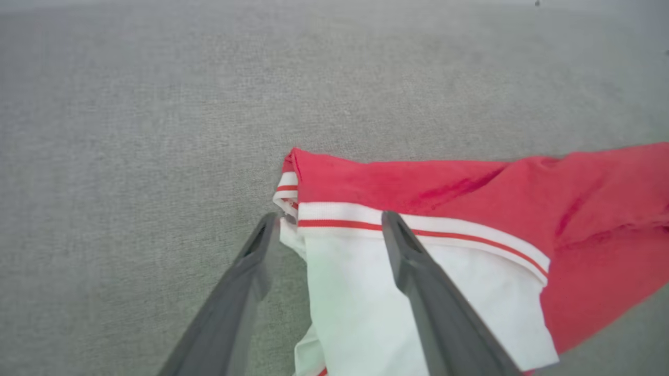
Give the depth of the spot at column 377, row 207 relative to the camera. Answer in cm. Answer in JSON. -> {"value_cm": 15.5}
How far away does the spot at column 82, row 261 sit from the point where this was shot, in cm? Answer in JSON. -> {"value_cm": 14.3}
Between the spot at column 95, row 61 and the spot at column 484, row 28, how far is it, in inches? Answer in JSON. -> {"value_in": 15.0}
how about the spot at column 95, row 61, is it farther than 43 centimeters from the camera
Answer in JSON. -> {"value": false}
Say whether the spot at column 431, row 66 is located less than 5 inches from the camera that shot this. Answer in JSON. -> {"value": false}
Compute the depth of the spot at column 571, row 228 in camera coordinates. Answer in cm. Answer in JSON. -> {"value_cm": 17.2}
